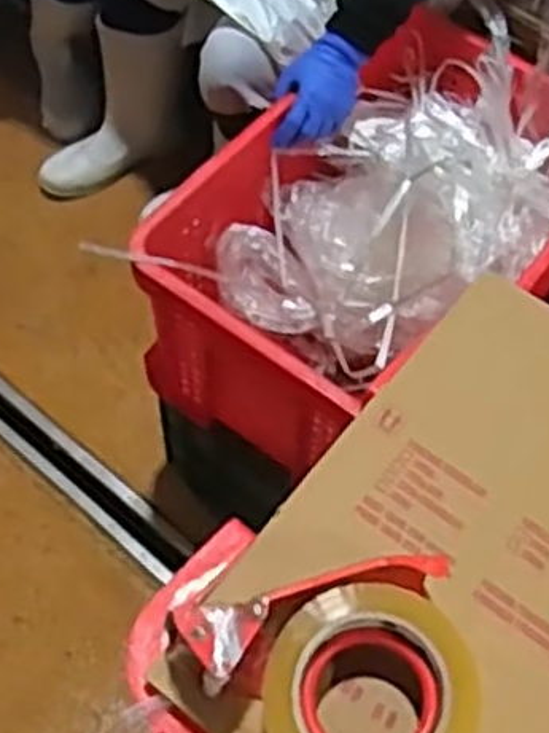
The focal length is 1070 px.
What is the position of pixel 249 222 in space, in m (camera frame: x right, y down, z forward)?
(-0.031, -0.176, 1.307)

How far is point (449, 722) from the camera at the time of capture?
22.59 inches

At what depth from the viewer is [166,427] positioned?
155.2 cm

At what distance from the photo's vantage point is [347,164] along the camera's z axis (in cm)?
131.5

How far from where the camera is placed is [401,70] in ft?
4.537

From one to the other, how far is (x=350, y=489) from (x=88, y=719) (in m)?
0.838

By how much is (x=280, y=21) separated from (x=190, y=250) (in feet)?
1.167

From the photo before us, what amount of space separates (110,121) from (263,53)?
488mm

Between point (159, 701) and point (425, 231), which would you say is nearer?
point (159, 701)

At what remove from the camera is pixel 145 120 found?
1812 millimetres

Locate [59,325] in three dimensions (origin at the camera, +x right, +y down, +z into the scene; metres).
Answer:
(-0.342, -0.067, 1.748)

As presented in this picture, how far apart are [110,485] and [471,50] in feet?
2.602

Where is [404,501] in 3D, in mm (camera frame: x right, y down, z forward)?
(83, 85, 688)

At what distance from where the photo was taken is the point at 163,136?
1847mm

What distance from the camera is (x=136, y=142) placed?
1.835 meters

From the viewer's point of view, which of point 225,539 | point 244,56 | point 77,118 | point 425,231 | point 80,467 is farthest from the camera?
point 77,118

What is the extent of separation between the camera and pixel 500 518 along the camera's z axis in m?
0.687

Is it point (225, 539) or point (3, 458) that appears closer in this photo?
point (225, 539)

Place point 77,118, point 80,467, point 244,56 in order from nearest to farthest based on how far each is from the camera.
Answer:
point 244,56, point 80,467, point 77,118

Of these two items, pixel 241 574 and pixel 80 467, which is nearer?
pixel 241 574

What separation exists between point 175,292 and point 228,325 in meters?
0.066

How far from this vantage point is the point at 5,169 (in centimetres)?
196.0

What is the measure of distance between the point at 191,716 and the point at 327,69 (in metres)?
0.826
